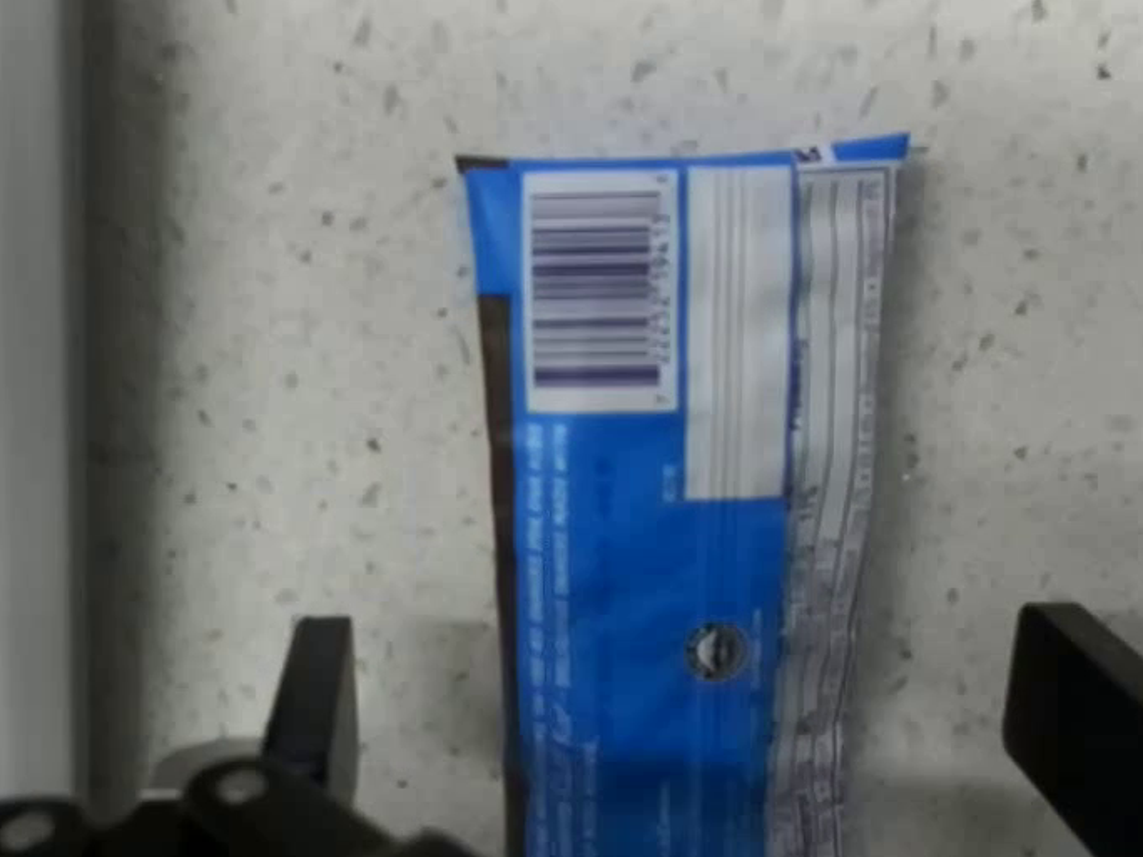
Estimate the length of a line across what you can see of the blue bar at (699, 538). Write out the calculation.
True size ~ 4.9 cm
Endpoints: (496, 549), (870, 529)
Size in the image = sqrt((870 - 496)**2 + (549 - 529)**2) = 375 px
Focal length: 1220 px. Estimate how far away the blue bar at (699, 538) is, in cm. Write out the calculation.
Depth = focal length * true size / size in the image = 1220 * 4.9 / 375 = 15.9 cm
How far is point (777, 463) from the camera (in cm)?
15.5
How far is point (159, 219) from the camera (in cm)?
16.5
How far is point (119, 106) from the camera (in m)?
0.16
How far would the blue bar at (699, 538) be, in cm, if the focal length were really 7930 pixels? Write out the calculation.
Depth = focal length * true size / size in the image = 7930 * 4.9 / 375 = 103.6 cm
